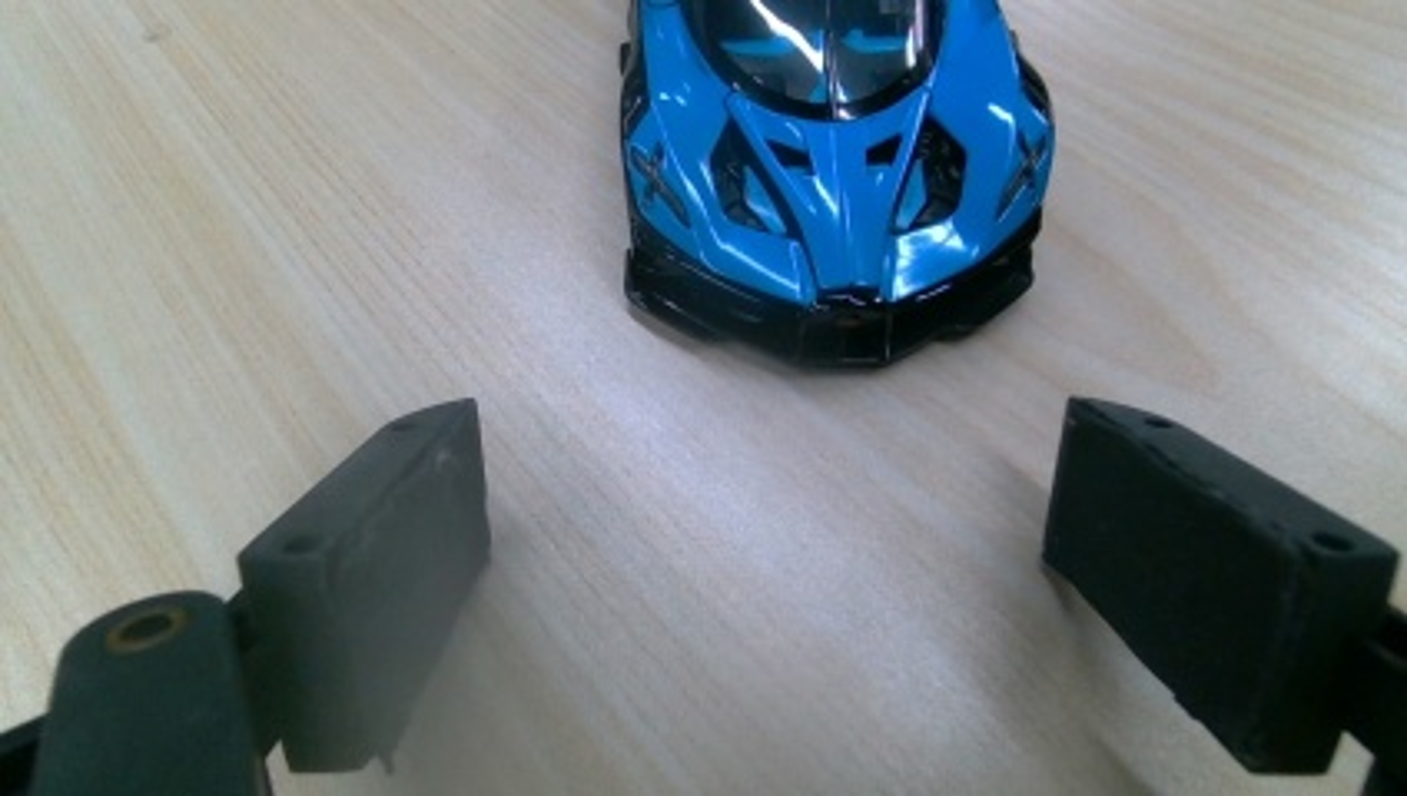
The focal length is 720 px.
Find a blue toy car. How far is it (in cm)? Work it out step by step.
Pixel: (837, 124)
Edges: (628, 182), (1046, 182)
Size in pixels = 1046 - 628 = 418 px
True size ≈ 6.3 cm
Depth = focal length · true size / size in pixels = 720 · 6.3 / 418 = 10.9 cm
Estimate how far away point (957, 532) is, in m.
0.103
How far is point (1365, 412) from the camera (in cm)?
11.1
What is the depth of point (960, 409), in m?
0.112
